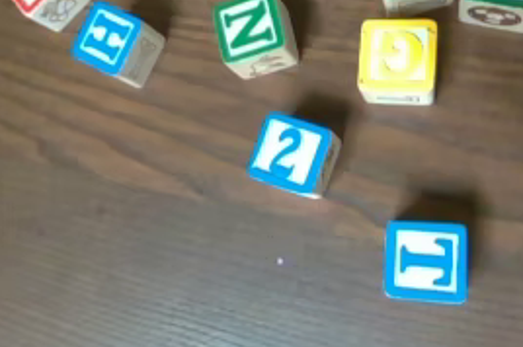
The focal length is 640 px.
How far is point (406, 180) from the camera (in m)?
0.281
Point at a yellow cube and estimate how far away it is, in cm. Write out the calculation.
Location: (401, 41)
Edge pixels: (397, 20), (397, 104)
Apparent span = 104 − 20 = 84 px
True span ≈ 3.5 cm
Distance from the camera = focal length × true span ÷ apparent span = 640 × 3.5 ÷ 84 = 26.7 cm
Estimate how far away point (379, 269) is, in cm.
28.0
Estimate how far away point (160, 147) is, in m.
0.325
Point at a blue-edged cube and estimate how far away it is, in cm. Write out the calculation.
Location: (118, 45)
Edge pixels: (83, 27), (155, 63)
Apparent span = √((155 − 83)² + (63 − 27)²) = 80 px
True span ≈ 4.0 cm
Distance from the camera = focal length × true span ÷ apparent span = 640 × 4.0 ÷ 80 = 32.0 cm
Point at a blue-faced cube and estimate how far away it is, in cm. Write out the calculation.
Location: (426, 246)
Edge pixels: (385, 263), (467, 263)
Apparent span = 467 − 385 = 82 px
True span ≈ 3.0 cm
Distance from the camera = focal length × true span ÷ apparent span = 640 × 3.0 ÷ 82 = 23.4 cm
